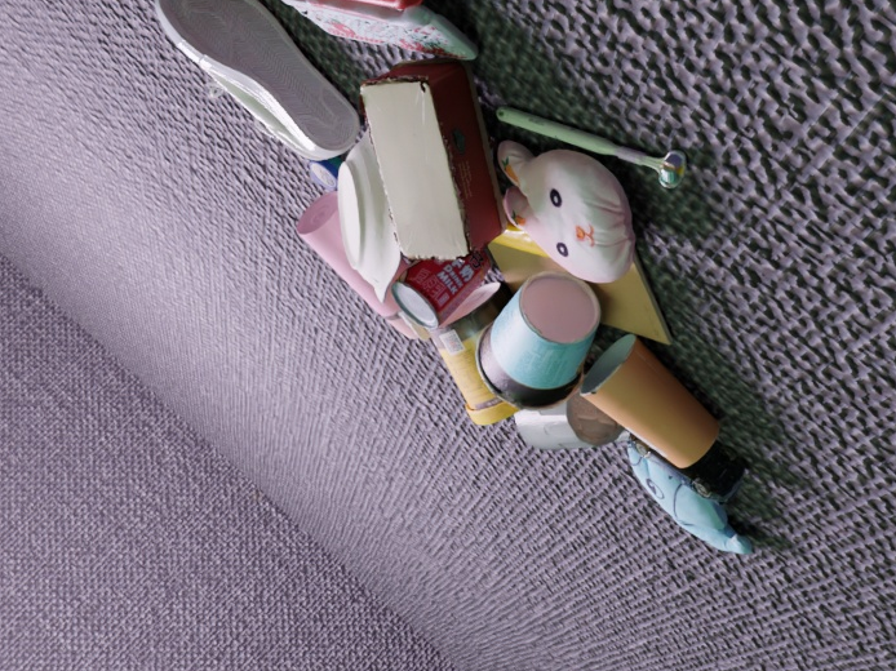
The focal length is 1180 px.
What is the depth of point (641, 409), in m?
1.096
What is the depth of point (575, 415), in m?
1.222
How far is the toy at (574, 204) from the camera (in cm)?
100.9
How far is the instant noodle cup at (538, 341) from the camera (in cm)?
113.5
